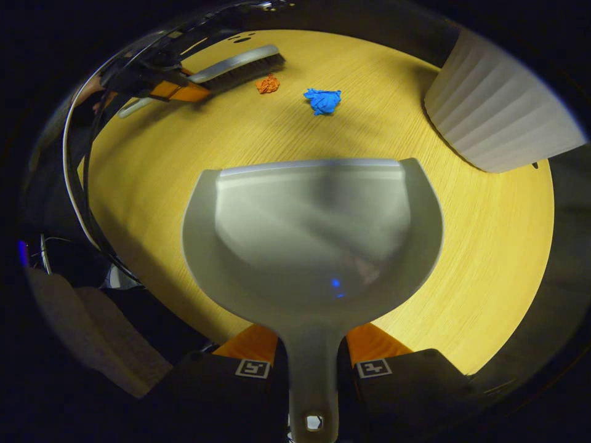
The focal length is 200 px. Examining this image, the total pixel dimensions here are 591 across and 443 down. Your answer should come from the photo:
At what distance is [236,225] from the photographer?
7.05 inches

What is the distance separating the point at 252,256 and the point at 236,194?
2.75 inches

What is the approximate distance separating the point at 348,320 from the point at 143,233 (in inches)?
10.93

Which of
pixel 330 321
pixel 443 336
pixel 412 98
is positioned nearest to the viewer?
pixel 330 321

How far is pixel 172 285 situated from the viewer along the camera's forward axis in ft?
0.662

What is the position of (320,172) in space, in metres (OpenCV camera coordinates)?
(0.022, -0.051, 0.176)

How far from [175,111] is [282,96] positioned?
202 mm

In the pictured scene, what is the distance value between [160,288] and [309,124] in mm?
305

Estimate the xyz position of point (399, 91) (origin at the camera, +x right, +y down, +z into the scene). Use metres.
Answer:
(0.155, -0.233, 0.211)

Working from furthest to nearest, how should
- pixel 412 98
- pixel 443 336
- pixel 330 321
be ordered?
pixel 412 98 > pixel 443 336 > pixel 330 321

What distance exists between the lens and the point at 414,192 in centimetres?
15.2

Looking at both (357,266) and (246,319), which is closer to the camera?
(246,319)

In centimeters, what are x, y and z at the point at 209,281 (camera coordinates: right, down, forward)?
(-6.6, 5.1, 13.3)

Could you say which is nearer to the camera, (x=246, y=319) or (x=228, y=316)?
(x=246, y=319)

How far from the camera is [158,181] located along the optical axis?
0.745 ft

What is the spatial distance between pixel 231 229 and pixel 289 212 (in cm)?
5.8

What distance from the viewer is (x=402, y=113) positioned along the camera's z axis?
0.672 feet

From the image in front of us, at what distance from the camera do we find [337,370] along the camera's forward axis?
0.223 feet

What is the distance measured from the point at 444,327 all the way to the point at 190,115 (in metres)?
0.498

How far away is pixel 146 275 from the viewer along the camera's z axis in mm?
208

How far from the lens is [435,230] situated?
12.1cm

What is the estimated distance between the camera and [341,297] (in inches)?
5.80
